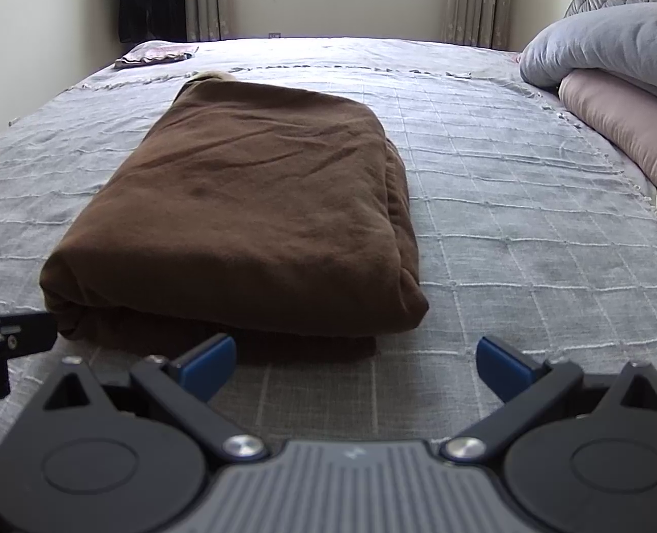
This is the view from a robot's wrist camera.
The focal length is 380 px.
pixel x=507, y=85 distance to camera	82.1 cm.
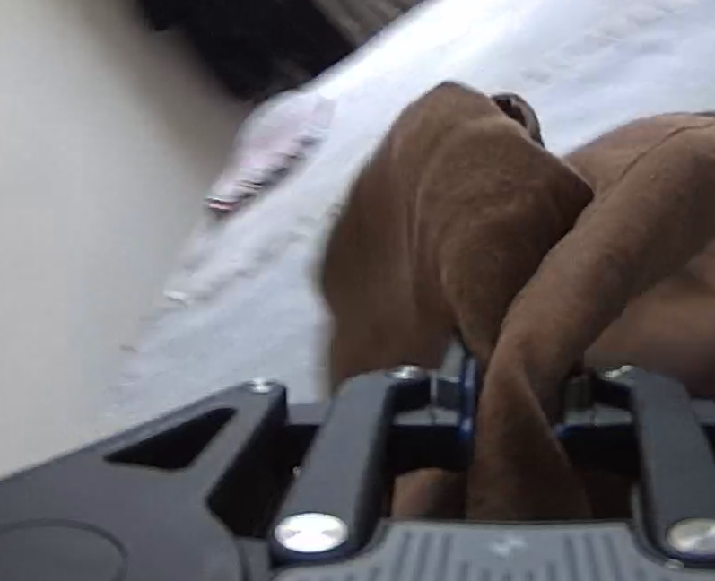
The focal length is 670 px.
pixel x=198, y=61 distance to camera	234.9 cm.
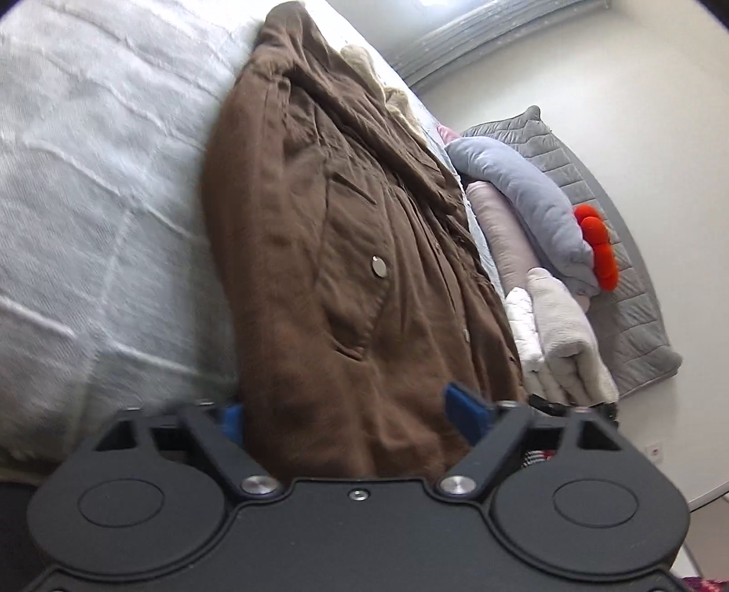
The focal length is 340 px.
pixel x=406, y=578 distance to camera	3.8 cm.
